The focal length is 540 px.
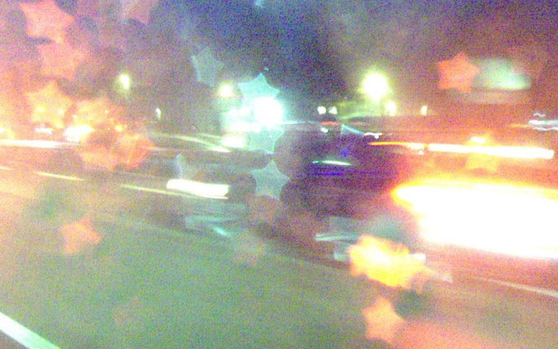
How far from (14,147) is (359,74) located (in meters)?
20.2

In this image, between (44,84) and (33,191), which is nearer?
(33,191)

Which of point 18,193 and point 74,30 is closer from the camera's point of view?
point 74,30

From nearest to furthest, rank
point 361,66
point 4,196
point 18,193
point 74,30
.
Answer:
point 74,30, point 4,196, point 18,193, point 361,66

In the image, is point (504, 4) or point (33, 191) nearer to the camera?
point (33, 191)

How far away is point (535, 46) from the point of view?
2517 centimetres

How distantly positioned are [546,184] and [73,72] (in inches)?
2571

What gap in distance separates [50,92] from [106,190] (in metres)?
53.9

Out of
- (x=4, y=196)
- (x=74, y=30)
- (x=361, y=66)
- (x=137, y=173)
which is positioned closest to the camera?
(x=74, y=30)

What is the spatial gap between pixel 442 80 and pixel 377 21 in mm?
21030

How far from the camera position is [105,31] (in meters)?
26.4

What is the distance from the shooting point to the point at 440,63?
27.7 m

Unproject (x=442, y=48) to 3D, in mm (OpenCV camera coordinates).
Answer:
(8255, -6164, 26592)

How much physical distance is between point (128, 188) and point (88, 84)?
53744 millimetres

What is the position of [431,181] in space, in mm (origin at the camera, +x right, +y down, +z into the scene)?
(1397, 57, 4942)

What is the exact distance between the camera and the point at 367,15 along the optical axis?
46488mm

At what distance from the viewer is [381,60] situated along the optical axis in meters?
46.9

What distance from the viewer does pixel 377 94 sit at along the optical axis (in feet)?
106

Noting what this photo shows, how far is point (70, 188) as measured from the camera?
14.4 metres

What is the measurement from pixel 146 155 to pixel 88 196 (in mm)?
7568

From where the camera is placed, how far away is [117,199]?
1178cm

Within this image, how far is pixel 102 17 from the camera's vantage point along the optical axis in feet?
87.7

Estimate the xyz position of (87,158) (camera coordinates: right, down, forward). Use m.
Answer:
(-9.09, -0.77, 26.18)
